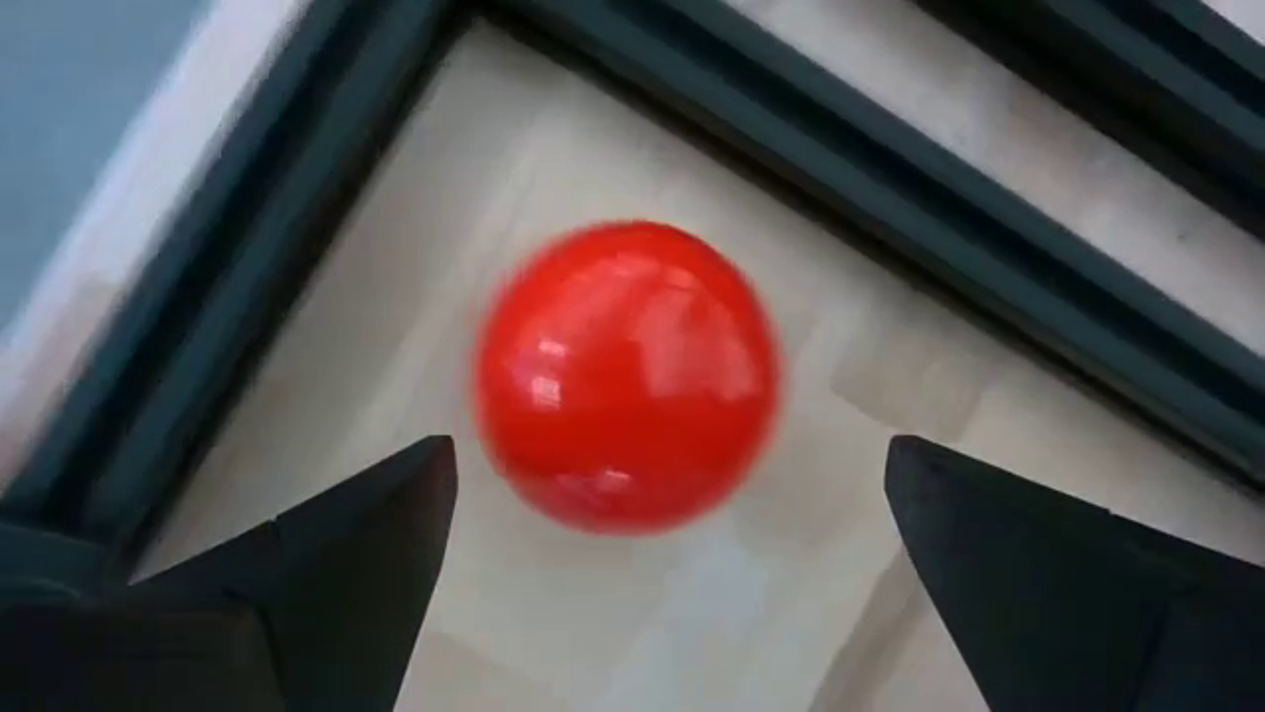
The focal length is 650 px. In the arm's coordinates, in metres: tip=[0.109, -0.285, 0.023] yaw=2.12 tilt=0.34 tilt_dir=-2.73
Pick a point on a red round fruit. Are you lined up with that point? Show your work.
Red round fruit: at (623, 376)
Going straight down, the gripper lands at: (685, 454)
Offset right in the image ≈ -0.011 m
Offset up in the image ≈ 0.014 m
Image right, in the arm's axes = (cos(yaw), sin(yaw)) = (cos(2.12), sin(2.12)) = (-0.522, 0.853)
Image up, in the arm's axes = (-sin(yaw), cos(yaw)) = (-0.853, -0.522)
Move = offset right × image right + offset up × image up = -0.011 × (-0.522, 0.853) + 0.014 × (-0.853, -0.522) = (-0.006, -0.017) m
Goal = tip + move = (0.109, -0.285) + (-0.006, -0.017) = (0.103, -0.302) m
Length of the move = √((-0.006)² + (-0.017)²) = 0.018 m
Lined up (within 0.02 m)? 0.018 < 0.02, so yes
